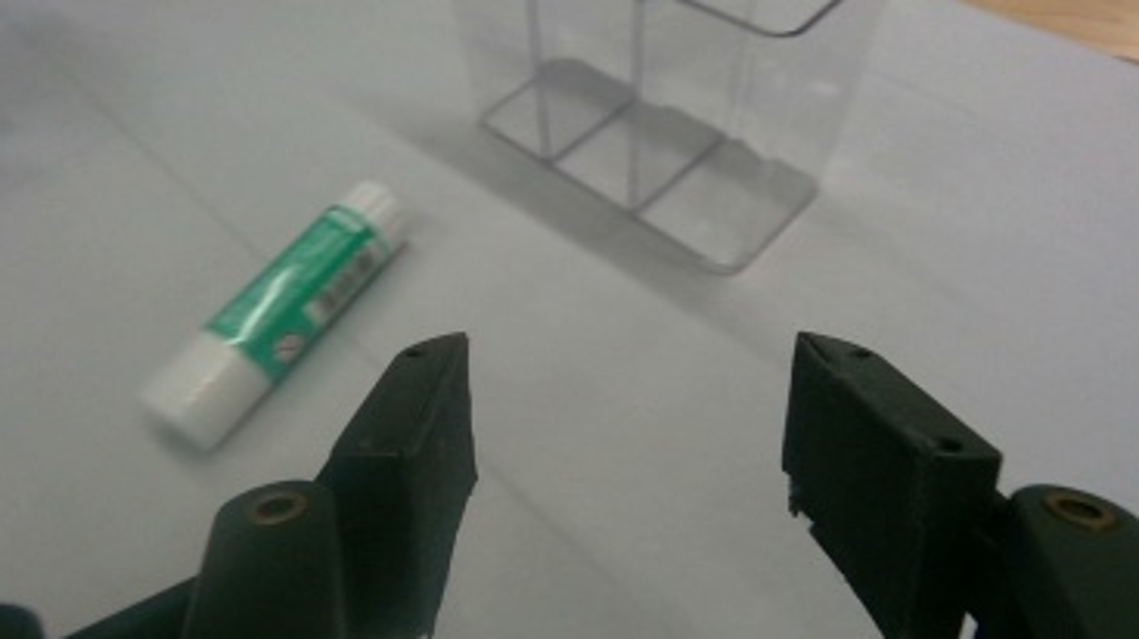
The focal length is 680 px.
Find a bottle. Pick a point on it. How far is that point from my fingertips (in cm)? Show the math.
Where the fingertips would meet: at (623, 386), depth ≈ 11.2 cm
Bottle: at (252, 339), depth ≈ 19.0 cm
Forward = object depth - fingertip depth = 19.0 - 11.2 = 7.8 cm
Right of the fingertips ≈ -9.8 cm
Down from the fingertips ≈ -0.8 cm
Total distance = √(forward² + right² + down²) = √(7.8² + (-9.8)² + (-0.8)²) = 12.6 cm
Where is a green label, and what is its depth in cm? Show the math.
Location: (283, 308)
Edges: (244, 351), (369, 226)
Apparent span = √((369 - 244)² + (351 - 226)²) = 177 px
Real span ≈ 5.3 cm
Depth = focal length × real span / apparent span = 680 × 5.3 / 177 = 20.4 cm
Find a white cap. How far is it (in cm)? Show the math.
Location: (206, 386)
Edges: (170, 426), (240, 356)
Apparent span = √((240 - 170)² + (426 - 356)²) = 99 px
Real span ≈ 2.5 cm
Depth = focal length × real span / apparent span = 680 × 2.5 / 99 = 17.2 cm
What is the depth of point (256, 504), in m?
0.067
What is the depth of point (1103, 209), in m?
0.232
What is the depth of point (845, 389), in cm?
8.4
